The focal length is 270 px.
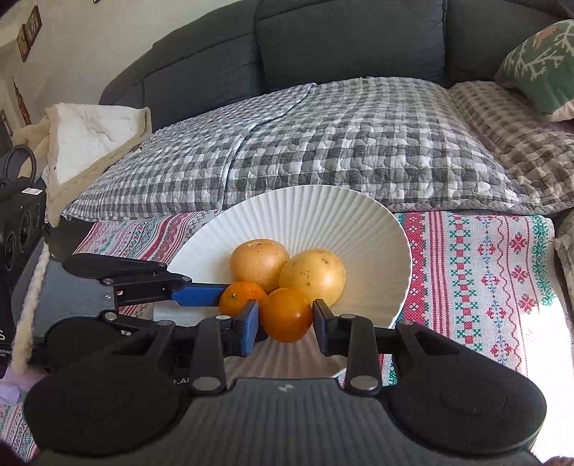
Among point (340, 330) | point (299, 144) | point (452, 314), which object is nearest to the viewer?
point (340, 330)

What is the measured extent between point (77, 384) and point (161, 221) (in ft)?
1.231

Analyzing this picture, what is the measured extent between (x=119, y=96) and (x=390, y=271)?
1459 mm

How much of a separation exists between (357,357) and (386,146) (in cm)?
25.9

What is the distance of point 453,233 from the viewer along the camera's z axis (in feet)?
0.619

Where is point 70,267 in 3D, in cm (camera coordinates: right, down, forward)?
(-15.0, 1.7, 14.3)

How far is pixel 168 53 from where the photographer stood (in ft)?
2.726

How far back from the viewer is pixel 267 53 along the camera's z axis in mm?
688

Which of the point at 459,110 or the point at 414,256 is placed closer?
the point at 414,256

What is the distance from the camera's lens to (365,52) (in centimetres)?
54.3

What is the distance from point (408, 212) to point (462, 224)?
5.9cm

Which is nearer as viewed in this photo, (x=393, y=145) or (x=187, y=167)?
(x=393, y=145)

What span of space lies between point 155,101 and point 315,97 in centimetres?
74.0

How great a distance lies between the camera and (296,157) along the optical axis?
315mm

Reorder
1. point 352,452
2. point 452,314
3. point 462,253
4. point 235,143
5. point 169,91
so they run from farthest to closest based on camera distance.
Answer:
point 169,91
point 235,143
point 462,253
point 452,314
point 352,452

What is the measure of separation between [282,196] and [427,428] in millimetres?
258

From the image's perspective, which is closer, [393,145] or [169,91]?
[393,145]

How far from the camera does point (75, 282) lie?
13.1 centimetres

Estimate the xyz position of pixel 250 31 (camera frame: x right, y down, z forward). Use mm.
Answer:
(-114, -714, 684)

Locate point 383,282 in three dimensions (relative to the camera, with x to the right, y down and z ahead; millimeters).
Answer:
(66, 26, 170)

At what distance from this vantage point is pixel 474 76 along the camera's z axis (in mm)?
440

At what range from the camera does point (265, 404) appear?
0.155ft

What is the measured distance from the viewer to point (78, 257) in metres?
0.158
